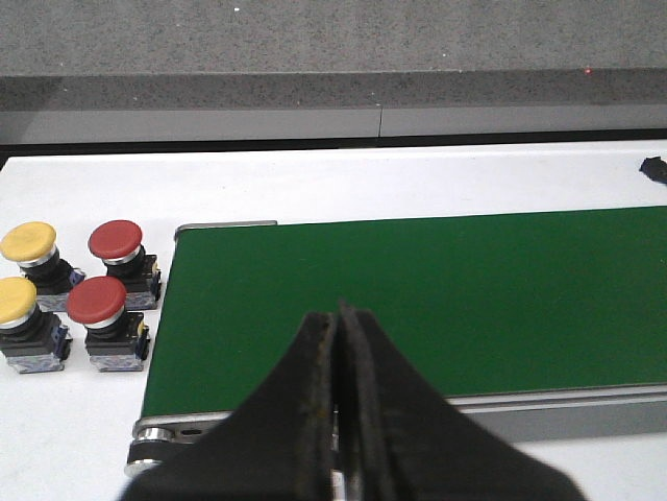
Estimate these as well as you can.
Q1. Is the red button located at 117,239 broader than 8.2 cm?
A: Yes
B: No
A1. B

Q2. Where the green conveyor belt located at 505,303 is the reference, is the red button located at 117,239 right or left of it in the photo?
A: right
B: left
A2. B

